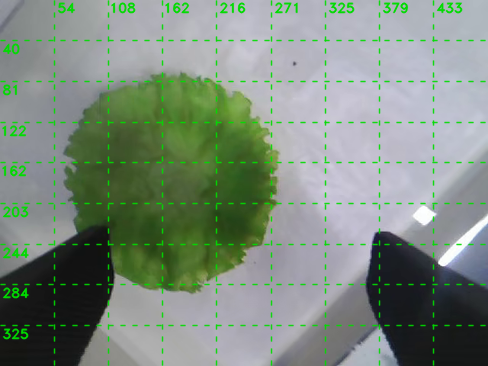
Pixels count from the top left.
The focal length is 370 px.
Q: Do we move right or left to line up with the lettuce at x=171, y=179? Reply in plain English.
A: That's left.
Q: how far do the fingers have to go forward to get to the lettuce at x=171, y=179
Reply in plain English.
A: 8.0 centimetres ahead.
